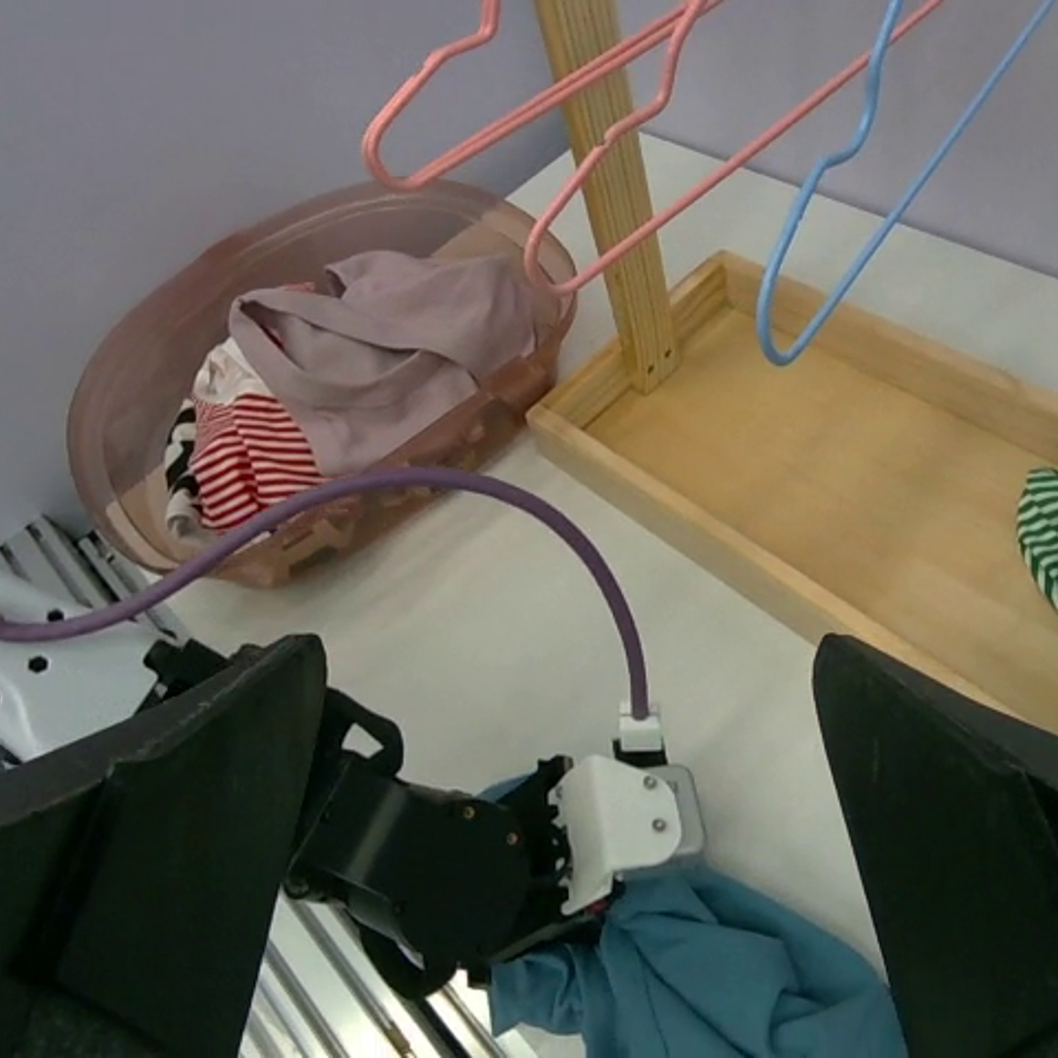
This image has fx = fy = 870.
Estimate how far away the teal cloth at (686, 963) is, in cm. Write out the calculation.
Real size ≈ 18.7 cm
Endpoints: (512, 963), (865, 963)
Size in pixels = 865 - 512 = 353 px
Distance = focal length · real size / size in pixels = 870 · 18.7 / 353 = 46.1 cm
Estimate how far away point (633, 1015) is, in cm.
43.3
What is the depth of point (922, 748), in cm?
10.3
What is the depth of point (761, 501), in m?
0.651
